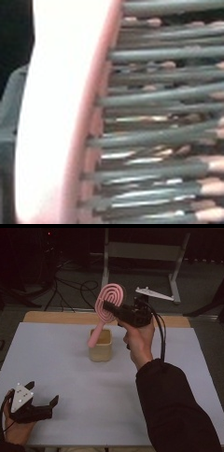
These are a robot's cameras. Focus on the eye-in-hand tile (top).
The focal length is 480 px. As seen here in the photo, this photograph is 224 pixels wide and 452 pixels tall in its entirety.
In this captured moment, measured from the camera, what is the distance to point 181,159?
0.082m

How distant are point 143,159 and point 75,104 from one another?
0.019 meters

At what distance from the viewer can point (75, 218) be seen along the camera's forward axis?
0.244 ft

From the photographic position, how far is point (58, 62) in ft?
0.221

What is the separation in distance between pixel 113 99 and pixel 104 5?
0.017 m

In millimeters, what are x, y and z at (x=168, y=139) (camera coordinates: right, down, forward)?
(9, 4, 79)

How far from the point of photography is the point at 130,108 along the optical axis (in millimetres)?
78

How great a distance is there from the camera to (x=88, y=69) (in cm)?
6.7

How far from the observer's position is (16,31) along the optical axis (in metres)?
1.281

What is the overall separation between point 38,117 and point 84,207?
1.8 cm

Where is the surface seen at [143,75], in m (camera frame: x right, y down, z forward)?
(0.005, -0.006, 0.079)

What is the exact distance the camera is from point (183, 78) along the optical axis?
0.261ft

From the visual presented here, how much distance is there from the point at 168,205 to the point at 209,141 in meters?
0.013

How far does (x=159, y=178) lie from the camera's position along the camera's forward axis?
81mm

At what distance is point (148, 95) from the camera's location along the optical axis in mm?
78

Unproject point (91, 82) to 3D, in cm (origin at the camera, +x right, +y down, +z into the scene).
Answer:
(-0.3, -0.4, 6.7)
